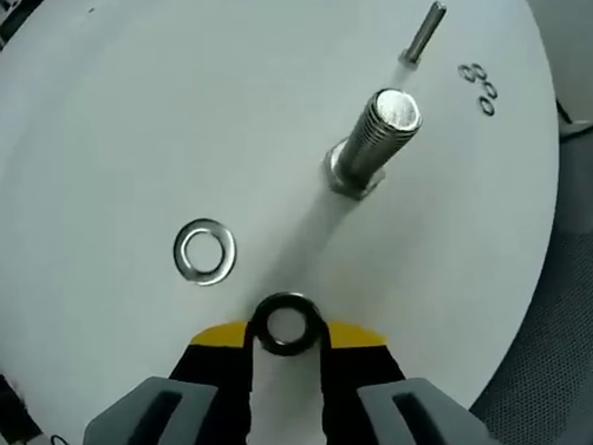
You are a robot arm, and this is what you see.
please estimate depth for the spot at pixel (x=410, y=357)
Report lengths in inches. That's 5.2 in.
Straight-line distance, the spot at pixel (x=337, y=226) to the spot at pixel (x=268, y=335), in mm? roughly 72 mm
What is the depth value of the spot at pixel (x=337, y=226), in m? 0.139 m, roughly.
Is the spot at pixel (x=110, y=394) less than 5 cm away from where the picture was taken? no
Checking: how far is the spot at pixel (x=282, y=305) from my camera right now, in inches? Its depth is about 5.0 in.
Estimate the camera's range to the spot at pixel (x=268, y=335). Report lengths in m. I'd estimate 0.126 m.
